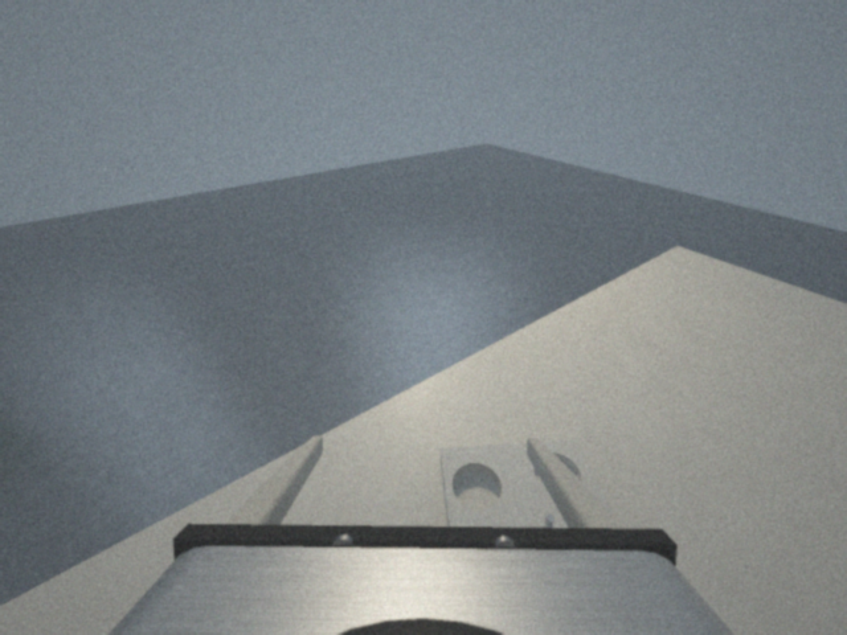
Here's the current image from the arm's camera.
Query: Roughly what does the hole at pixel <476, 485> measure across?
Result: Approx. 5 cm.
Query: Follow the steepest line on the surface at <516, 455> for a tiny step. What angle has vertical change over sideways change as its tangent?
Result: Approx. 0 degrees.
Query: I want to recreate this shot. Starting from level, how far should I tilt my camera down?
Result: Approx. 37 degrees.
